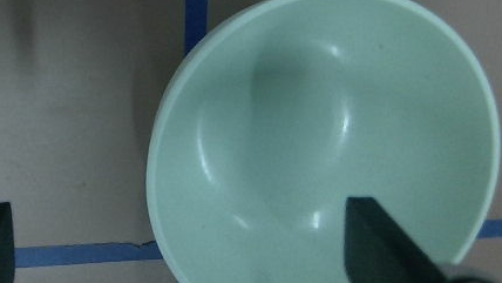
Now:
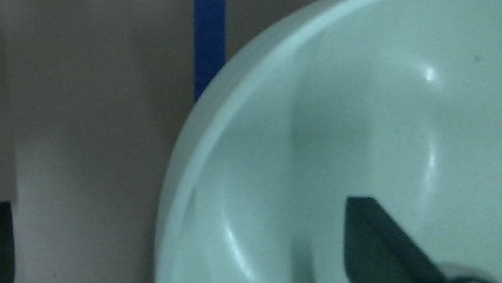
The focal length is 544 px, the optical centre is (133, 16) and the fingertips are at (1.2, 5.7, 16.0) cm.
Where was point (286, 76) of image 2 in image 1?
[243, 46]
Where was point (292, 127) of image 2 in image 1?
[249, 84]
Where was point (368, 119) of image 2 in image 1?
[303, 83]
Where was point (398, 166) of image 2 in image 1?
[323, 118]
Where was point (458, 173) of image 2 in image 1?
[366, 127]
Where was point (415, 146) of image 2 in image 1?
[336, 105]
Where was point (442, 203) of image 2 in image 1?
[355, 147]
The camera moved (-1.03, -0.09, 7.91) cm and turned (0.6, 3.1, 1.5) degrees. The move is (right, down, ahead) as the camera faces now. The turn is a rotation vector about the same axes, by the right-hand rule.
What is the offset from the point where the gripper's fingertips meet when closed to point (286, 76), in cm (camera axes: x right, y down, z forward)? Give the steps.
Same point in image 1: (243, 46)
Lens distortion: small
With the camera's turn undone = (243, 46) rotated by (-0.6, -3.1, -1.5) degrees = (214, 49)
Disparity in x = 214 - 286 = -72 px
Pixels from centre = 214 - 133 = 81 px
Depth = (focal length * move right - pixels from centre * move ahead) / disparity = (544 * (-1.03) - 81 * 7.91) / (-72) = (-560.32 - 640.71) / (-72) = -1201.03 / (-72) = 16.7 cm
Right of the camera = (x - centre x) * depth / focal length = (286 - 133) * 16.7 / 544 = 4.7 cm
Down from the camera = (y - centre y) * depth / focal length = (76 - 16) * 16.7 / 544 = 1.8 cm
From the fingertips = (right, down, depth) - fingertips = (4.7, 1.8, 16.7) - (1.2, 5.7, 16.0) = (3.5, -3.9, 0.7) cm
Between the fingers? no
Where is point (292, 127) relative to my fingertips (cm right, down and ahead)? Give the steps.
Same point in image 1: (249, 84)
Lens distortion: small
With the camera's turn undone = (249, 84) rotated by (-0.6, -3.1, -1.5) degrees = (220, 86)
Disparity in x = 220 - 292 = -72 px
Pixels from centre = 220 - 133 = 87 px
Depth = (focal length * move right - pixels from centre * move ahead) / disparity = (544 * (-1.03) - 87 * 7.91) / (-72) = (-560.32 - 688.17) / (-72) = -1248.49 / (-72) = 17.3 cm
Right of the camera = (x - centre x) * depth / focal length = (292 - 133) * 17.3 / 544 = 5.1 cm
Down from the camera = (y - centre y) * depth / focal length = (127 - 16) * 17.3 / 544 = 3.5 cm
From the fingertips = (right, down, depth) - fingertips = (5.1, 3.5, 17.3) - (1.2, 5.7, 16.0) = (3.9, -2.2, 1.3) cm
Between the fingers? no
